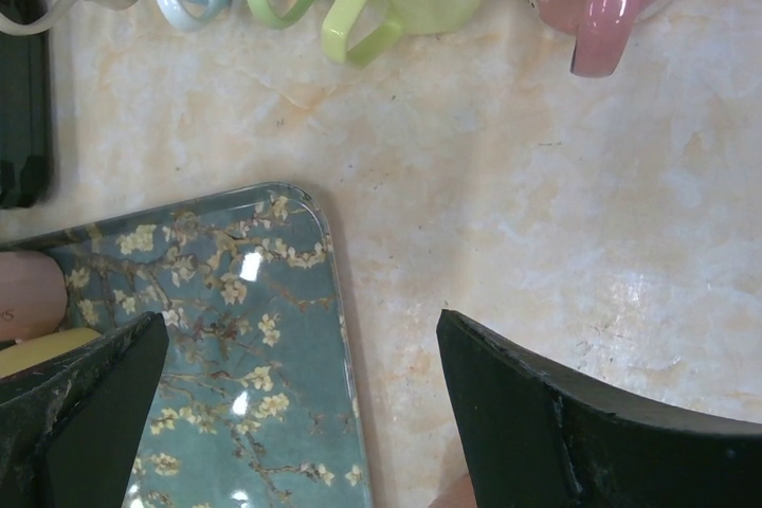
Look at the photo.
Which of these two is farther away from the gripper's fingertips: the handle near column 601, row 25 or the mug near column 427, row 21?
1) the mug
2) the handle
1
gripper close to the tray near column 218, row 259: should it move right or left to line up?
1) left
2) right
1
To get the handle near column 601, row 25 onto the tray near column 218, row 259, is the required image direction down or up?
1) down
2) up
1
